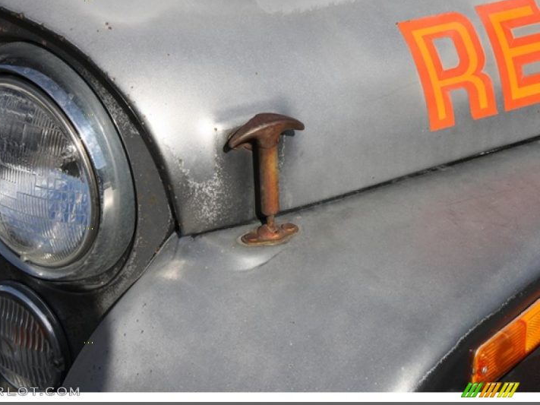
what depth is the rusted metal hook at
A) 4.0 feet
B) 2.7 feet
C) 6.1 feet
A)
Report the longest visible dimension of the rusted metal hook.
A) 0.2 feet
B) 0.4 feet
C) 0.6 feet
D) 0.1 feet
B)
